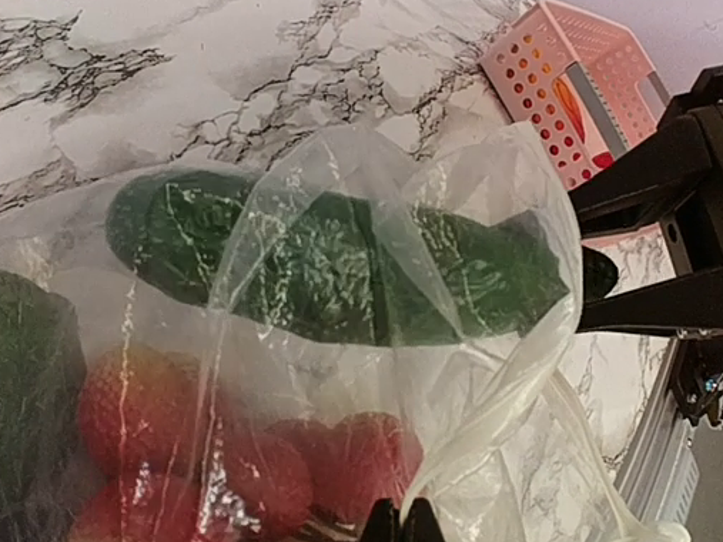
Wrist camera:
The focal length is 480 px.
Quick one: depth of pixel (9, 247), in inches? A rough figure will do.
6 in

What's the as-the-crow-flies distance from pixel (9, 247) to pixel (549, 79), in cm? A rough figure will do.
36 cm

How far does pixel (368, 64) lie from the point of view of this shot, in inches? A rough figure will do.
12 in

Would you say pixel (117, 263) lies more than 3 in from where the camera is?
yes

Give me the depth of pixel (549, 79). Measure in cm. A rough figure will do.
33 cm

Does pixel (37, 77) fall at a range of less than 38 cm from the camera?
yes

